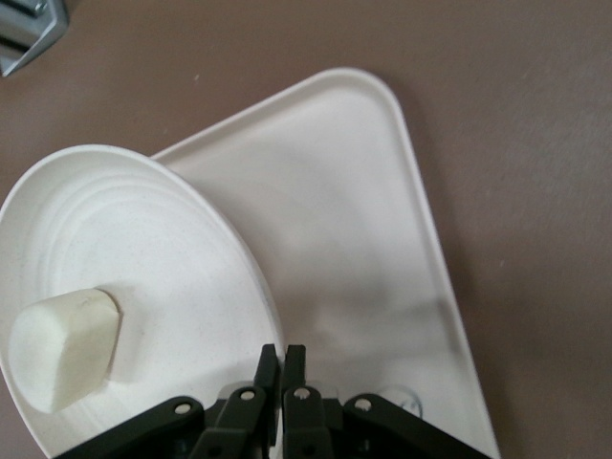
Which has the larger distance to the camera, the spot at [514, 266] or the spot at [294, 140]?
the spot at [294, 140]
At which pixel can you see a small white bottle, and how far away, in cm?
not in view
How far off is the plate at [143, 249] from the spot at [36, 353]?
7.8 cm
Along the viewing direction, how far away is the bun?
19.0 cm
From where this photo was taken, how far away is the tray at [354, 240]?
18.5 cm
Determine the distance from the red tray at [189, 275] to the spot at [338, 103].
not in view
